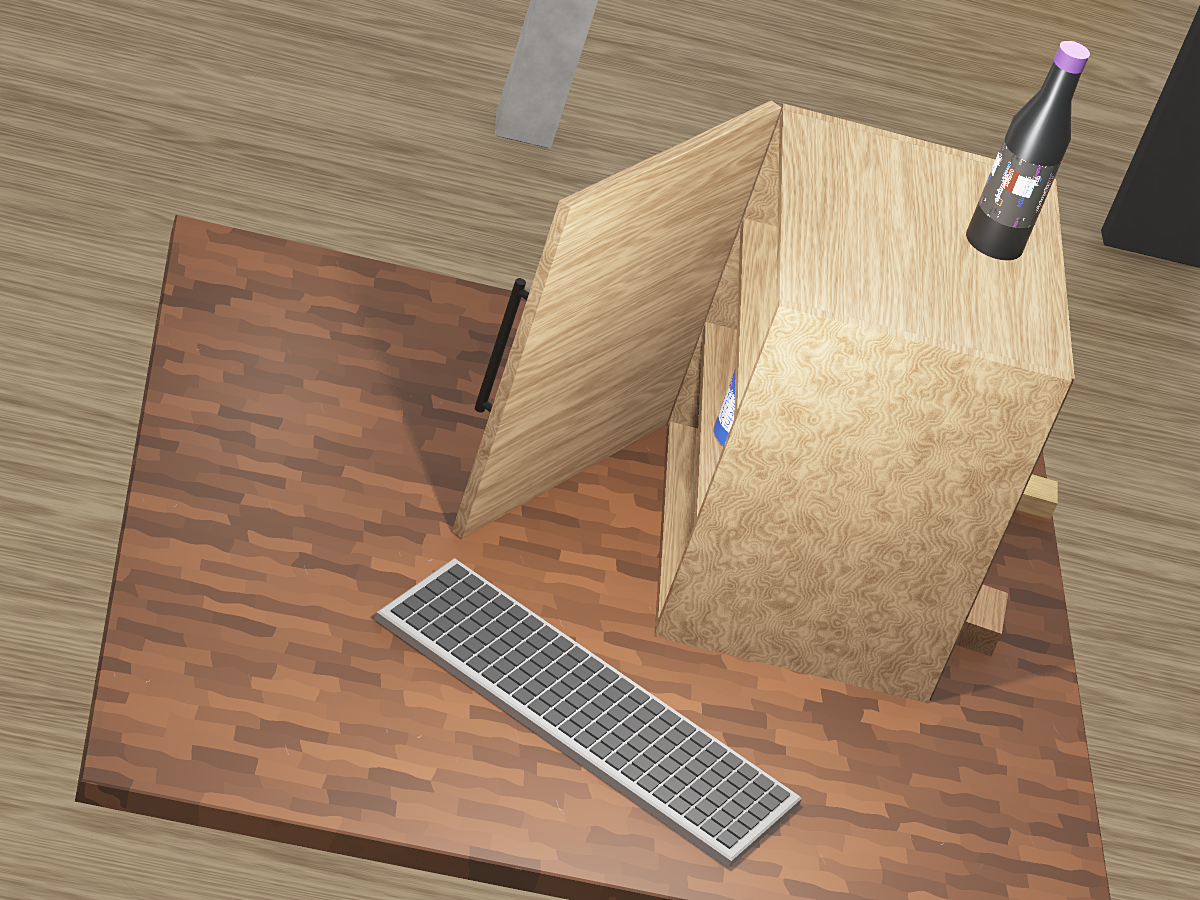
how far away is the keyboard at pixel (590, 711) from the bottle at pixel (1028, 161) 0.68 m.
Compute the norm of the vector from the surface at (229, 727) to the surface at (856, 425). 0.66 m.
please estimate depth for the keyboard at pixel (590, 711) 3.51 m.
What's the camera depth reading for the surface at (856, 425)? 3.48 m.
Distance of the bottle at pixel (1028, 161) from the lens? 3.50 m.
